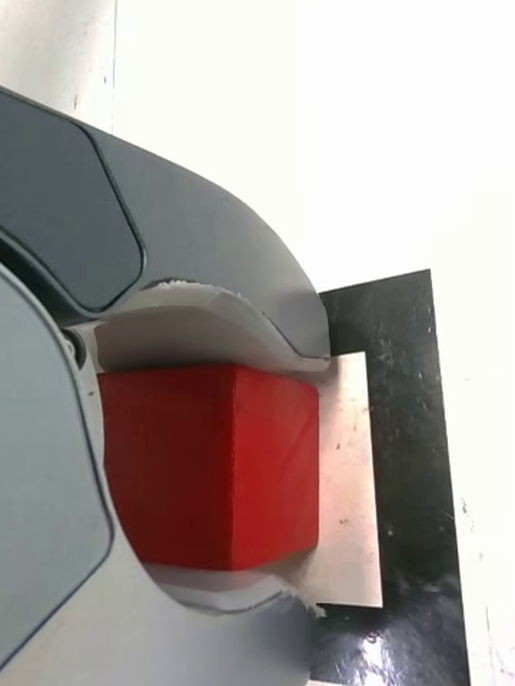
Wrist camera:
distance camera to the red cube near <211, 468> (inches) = 4.4
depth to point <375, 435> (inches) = 5.3
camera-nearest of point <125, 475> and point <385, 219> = point <125, 475>
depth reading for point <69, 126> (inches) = 2.7
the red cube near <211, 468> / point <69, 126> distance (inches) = 2.7
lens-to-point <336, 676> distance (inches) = 5.0
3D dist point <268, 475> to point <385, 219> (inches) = 2.8
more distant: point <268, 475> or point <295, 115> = point <295, 115>
